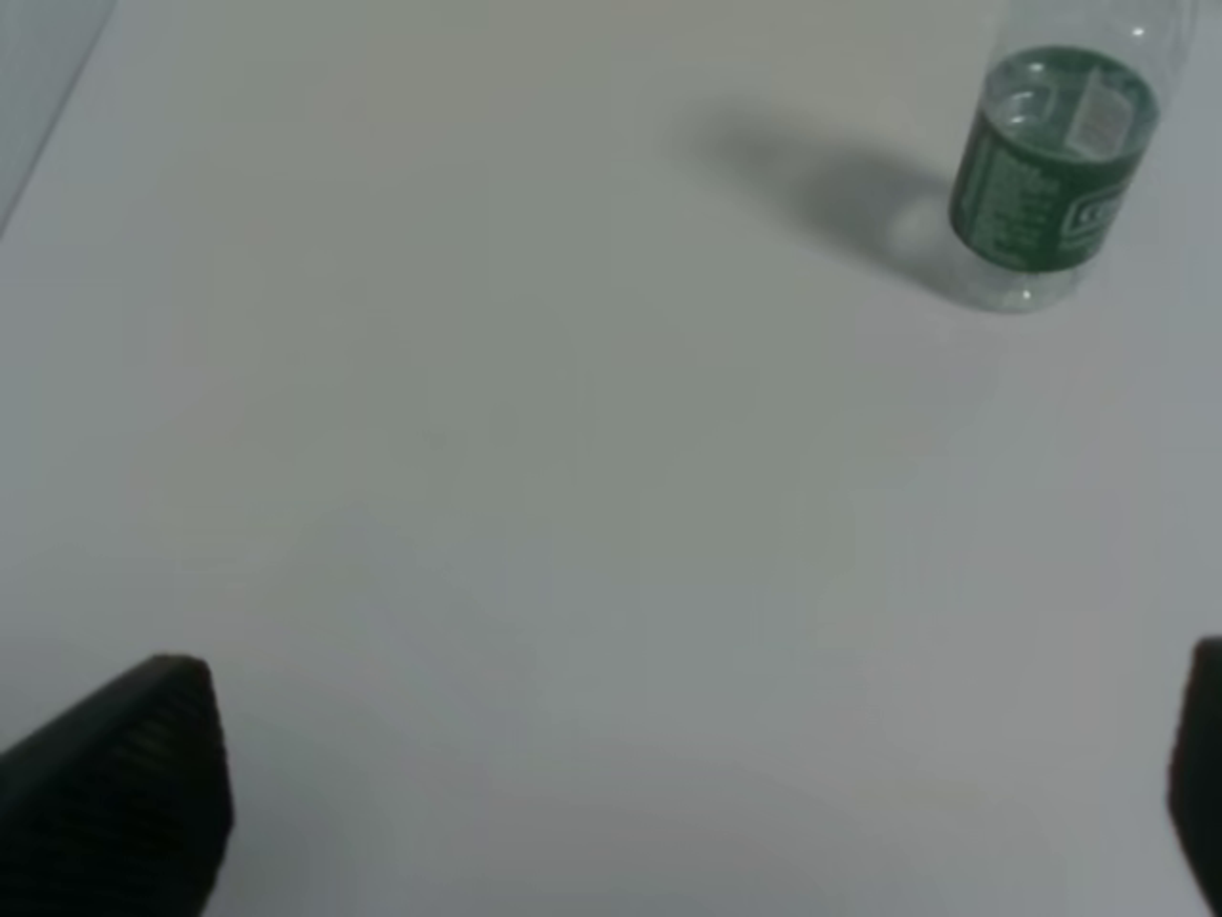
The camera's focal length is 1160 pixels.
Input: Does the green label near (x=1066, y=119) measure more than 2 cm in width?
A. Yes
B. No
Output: A. Yes
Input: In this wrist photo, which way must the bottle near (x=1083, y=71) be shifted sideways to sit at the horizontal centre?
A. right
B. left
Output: B. left
